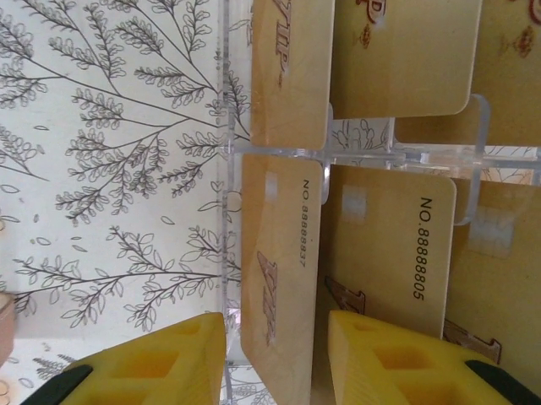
To increase the distance from the tan card at [281, 186], which vertical direction in the image should the gripper take? -> down
Which direction, right or left, would a robot push the gold rectangular VIP card at [387, 219] to get it to the tan card at [281, 186]? -> left
moving the gripper 2 in forward: do the fingertips end up past the tan card at [281, 186]? -> yes
